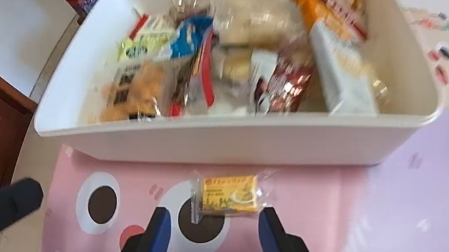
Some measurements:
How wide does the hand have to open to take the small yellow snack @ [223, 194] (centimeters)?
2.6 cm wide.
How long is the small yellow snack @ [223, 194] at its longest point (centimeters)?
I make the small yellow snack @ [223, 194] about 4.3 cm.
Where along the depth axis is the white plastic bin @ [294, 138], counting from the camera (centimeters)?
About 13.7 cm.
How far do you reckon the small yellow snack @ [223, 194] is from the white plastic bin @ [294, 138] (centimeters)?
Somewhere around 7.4 cm.
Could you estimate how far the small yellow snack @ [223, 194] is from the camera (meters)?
Somewhere near 0.185 m.
